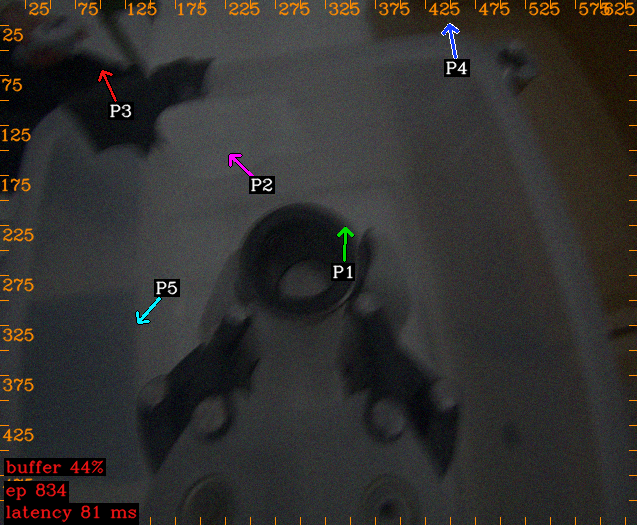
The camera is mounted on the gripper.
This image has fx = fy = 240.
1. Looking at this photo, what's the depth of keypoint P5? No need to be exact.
roughly 166 millimeters
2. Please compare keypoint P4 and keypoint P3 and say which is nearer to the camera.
keypoint P4
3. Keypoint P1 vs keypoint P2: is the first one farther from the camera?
nope
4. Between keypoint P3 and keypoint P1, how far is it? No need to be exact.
roughly 569 millimeters
